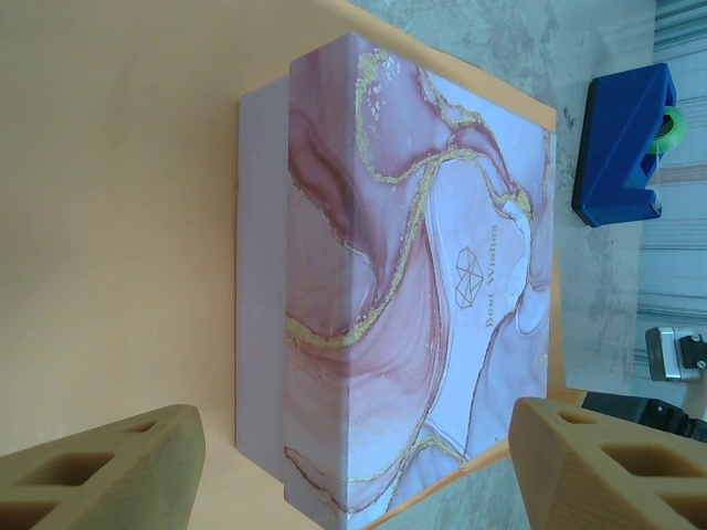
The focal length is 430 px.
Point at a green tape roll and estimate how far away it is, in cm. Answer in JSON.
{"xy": [674, 129], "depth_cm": 41.4}
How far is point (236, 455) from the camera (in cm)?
18.0
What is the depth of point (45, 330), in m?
0.132
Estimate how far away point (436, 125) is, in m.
0.152
